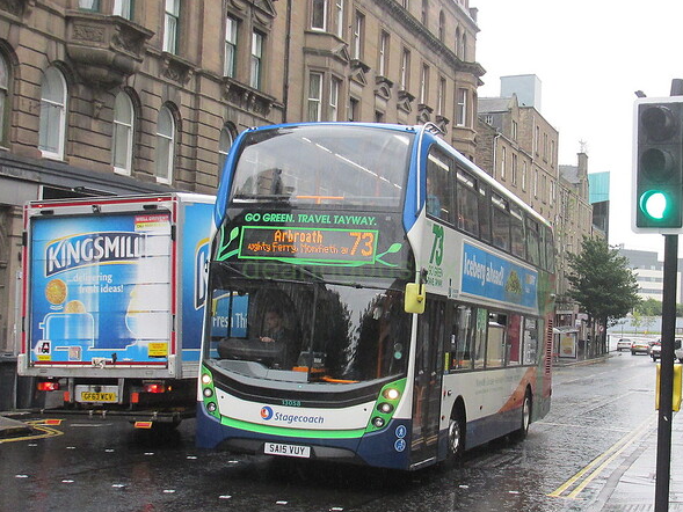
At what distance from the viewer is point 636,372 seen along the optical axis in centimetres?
4938

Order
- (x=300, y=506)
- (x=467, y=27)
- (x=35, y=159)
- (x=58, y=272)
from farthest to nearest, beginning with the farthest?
(x=467, y=27) > (x=35, y=159) > (x=58, y=272) > (x=300, y=506)

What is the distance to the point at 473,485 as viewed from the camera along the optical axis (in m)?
12.0

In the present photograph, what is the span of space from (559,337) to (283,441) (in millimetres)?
60754

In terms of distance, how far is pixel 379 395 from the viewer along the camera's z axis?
34.9ft

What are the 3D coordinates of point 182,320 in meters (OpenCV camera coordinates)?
(-2.16, 0.87, 13.23)

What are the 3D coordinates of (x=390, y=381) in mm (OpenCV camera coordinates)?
(534, 1380, 10668)

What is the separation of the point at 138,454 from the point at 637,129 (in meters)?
8.02

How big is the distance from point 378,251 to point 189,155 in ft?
57.4

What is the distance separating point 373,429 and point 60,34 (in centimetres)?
1524

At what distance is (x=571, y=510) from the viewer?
1072cm

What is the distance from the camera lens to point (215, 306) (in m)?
11.4

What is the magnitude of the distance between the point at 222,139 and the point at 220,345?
751 inches

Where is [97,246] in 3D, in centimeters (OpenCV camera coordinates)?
(-339, -14, 1358)

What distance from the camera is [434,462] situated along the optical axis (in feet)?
38.4

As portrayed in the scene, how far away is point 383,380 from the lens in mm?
10661

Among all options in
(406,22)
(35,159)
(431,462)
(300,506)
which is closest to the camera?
(300,506)

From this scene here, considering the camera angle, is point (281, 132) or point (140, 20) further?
point (140, 20)

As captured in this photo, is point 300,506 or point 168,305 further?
point 168,305

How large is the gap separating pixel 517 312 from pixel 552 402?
11512mm

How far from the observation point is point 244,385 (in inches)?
432

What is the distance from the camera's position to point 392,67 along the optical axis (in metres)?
41.7

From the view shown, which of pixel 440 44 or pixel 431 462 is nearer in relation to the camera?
pixel 431 462
